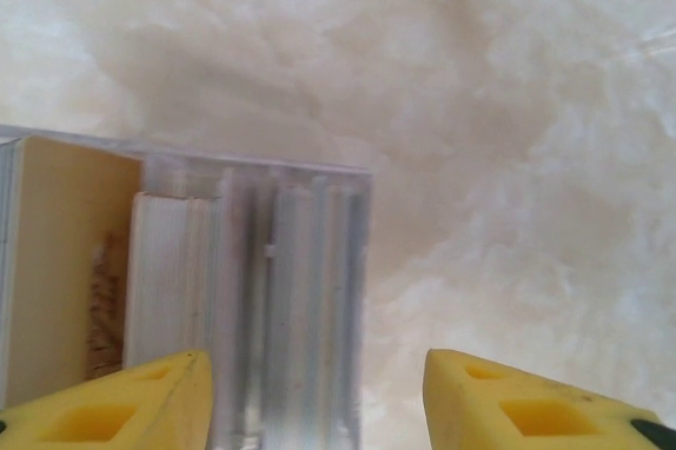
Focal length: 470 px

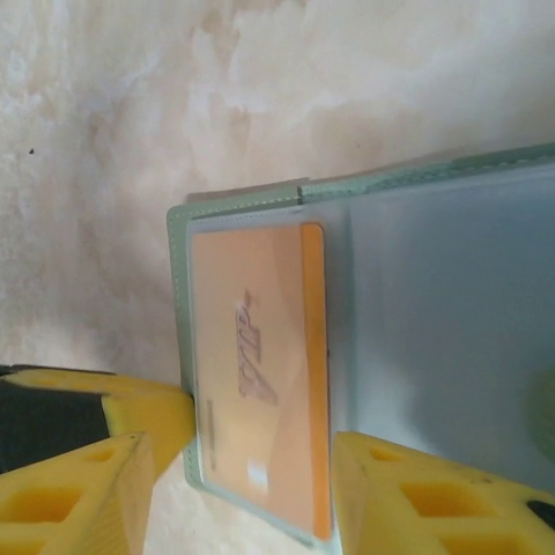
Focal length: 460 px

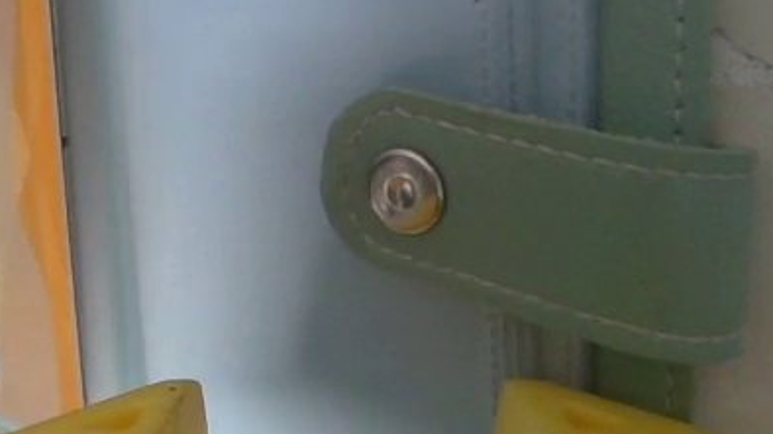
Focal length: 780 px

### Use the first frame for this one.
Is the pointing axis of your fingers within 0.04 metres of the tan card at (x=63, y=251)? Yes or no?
no

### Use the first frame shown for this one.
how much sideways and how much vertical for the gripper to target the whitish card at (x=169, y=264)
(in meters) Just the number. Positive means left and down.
[+0.032, -0.016]

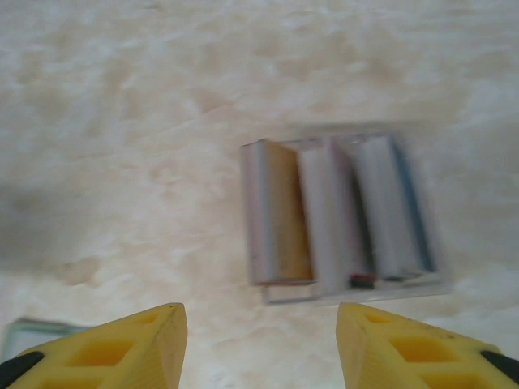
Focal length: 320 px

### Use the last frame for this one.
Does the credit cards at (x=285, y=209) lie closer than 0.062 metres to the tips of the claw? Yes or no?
no

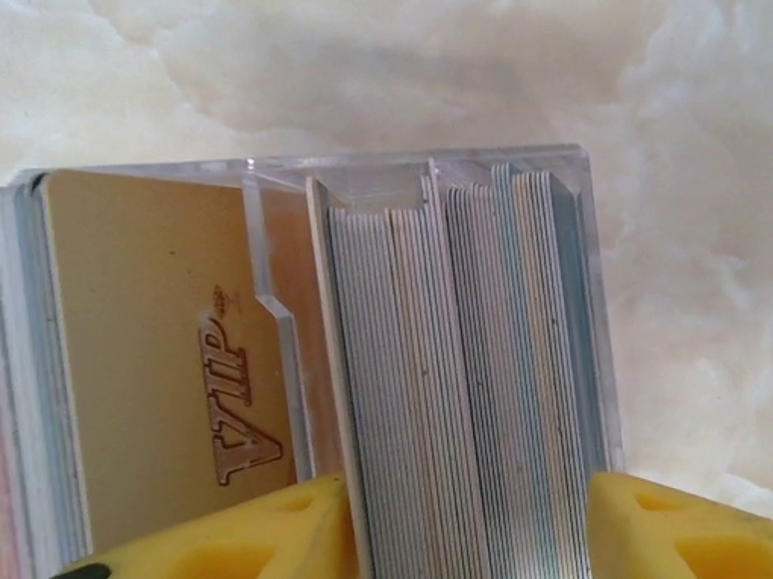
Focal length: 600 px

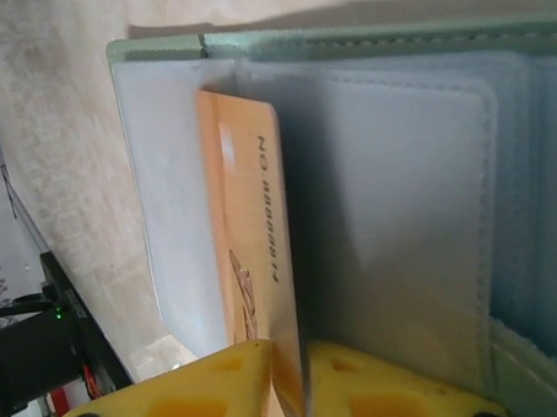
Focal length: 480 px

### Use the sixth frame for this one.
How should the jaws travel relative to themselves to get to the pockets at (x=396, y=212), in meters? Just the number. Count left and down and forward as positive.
[-0.018, -0.033, +0.001]

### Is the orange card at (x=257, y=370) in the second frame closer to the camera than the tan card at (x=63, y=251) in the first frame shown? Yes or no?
no

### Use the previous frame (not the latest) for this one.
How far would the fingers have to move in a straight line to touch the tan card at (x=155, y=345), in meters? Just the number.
0.053

